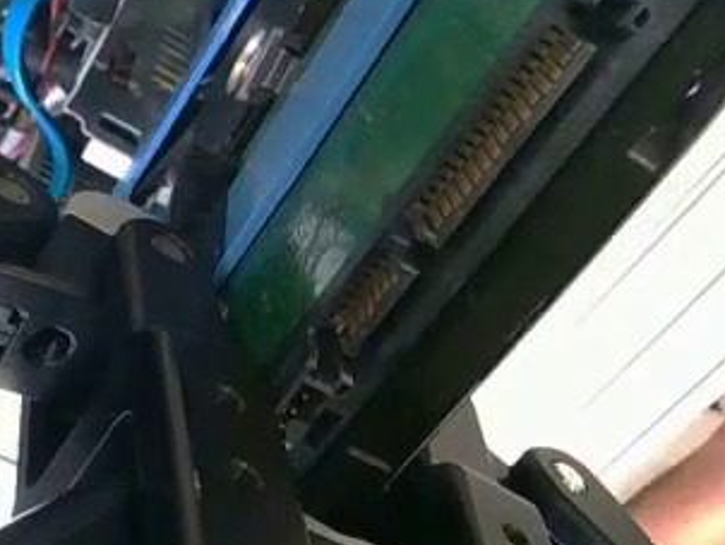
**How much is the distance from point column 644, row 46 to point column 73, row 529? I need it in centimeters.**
roughly 6.7 centimetres

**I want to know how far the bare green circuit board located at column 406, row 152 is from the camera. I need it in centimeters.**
It's roughly 10.6 centimetres from the lens.

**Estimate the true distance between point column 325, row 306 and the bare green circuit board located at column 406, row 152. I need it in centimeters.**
Around 1.9 centimetres.

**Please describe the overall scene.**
The photo is a close, tilted view of electronic hardware, with a green surface, blue strips and a black frame holding rows of gold-coloured contacts. Black mechanical parts, probably those of a gripper, occupy the lower portion of the view. Coloured cables appear at the upper left, and a bright white surface lies to the right.

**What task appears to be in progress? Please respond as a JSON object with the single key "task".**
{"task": "handling or assembling computer hardware components"}

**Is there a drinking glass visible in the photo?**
No, there is not.

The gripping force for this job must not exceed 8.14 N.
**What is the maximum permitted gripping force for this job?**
The maximum permitted gripping force is 8.14 N.

